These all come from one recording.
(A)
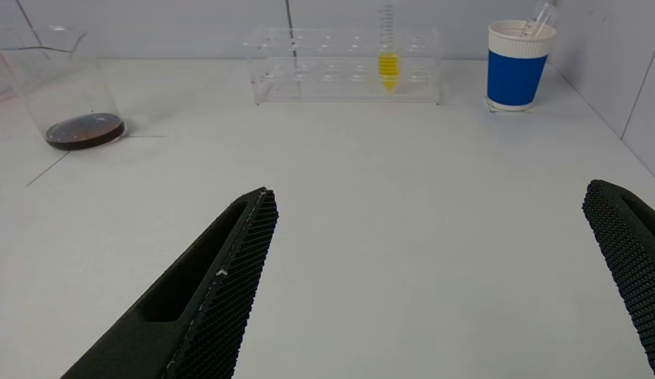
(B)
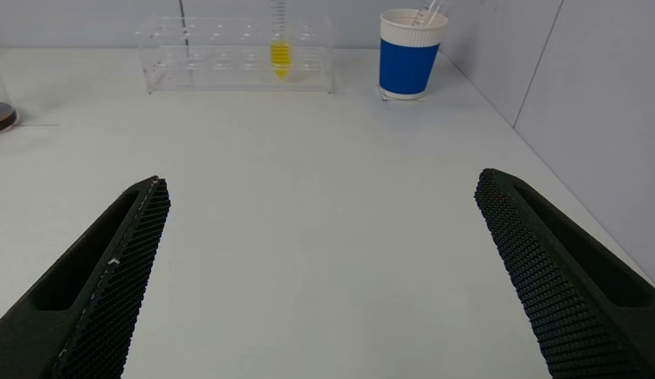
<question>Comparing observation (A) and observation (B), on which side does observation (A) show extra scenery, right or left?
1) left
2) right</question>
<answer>1) left</answer>
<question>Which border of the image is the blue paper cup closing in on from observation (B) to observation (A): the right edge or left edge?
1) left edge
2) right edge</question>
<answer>2) right edge</answer>
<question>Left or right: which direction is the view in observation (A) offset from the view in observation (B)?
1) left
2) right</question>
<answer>1) left</answer>
